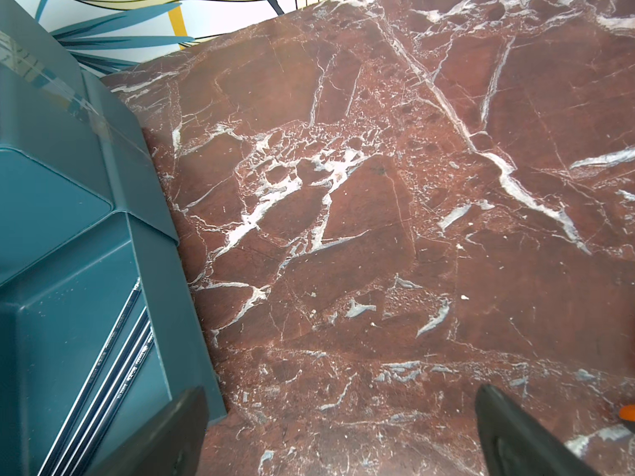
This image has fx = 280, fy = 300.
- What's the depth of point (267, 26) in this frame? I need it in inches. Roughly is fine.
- 16 inches
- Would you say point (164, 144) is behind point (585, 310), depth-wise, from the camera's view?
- yes
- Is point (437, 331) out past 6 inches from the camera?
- yes
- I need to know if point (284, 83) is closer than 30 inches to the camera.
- yes
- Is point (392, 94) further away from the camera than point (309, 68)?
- no
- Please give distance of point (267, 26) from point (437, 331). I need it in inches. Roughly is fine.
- 17 inches
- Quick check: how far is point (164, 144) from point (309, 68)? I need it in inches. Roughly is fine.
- 8 inches
